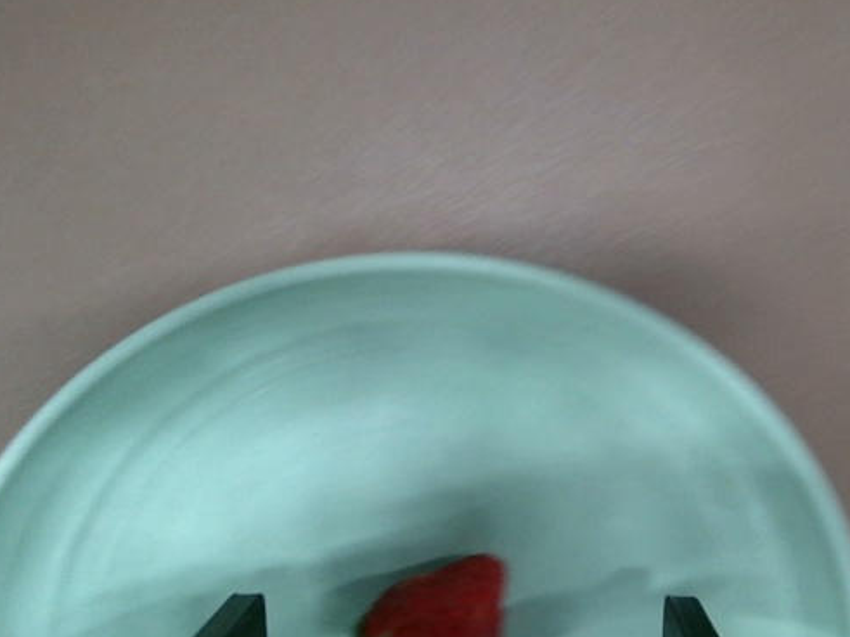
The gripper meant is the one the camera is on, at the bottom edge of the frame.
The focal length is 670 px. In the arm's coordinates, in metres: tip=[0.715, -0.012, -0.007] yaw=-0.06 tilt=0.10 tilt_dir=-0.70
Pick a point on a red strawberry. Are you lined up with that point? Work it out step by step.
Red strawberry: pixel (431, 634)
Going straight down, the gripper lands at: (467, 610)
Gap right in the picture ≈ -0.007 m
Gap up in the picture ≈ 0.007 m (measured parallel to the ground, though from here the point appears below the landing spot)
Picture right, in the arm's axes = (cos(yaw), sin(yaw)) = (cos(-0.06), sin(-0.06)) = (0.998, -0.060)
Picture up, in the arm's axes = (-sin(yaw), cos(yaw)) = (0.060, 0.998)
Move = gap right × picture right + gap up × picture up = -0.007 × (0.998, -0.060) + 0.007 × (0.060, 0.998) = (-0.007, 0.007) m
New position = tip + move = (0.715, -0.012) + (-0.007, 0.007) = (0.708, -0.005) m
Length of the move = √((-0.007)² + 0.007²) = 0.010 m
Lined up (within 0.02 m)? 0.010 < 0.02, so yes
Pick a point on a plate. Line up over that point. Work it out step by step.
Plate: pixel (333, 426)
Going straight down, the gripper lands at: (467, 610)
Gap right in the picture ≈ -0.028 m
Gap up in the picture ≈ 0.050 m
Picture right, in the arm's axes = (cos(yaw), sin(yaw)) = (cos(-0.06), sin(-0.06)) = (0.998, -0.060)
Picture up, in the arm's axes = (-sin(yaw), cos(yaw)) = (0.060, 0.998)
Move = gap right × picture right + gap up × picture up = -0.028 × (0.998, -0.060) + 0.050 × (0.060, 0.998) = (-0.025, 0.052) m
New position = tip + move = (0.715, -0.012) + (-0.025, 0.052) = (0.690, 0.040) m
Length of the move = √((-0.025)² + 0.052²) = 0.058 m
Already lined up (within 0.02 m)? 0.058 ≥ 0.02, so no
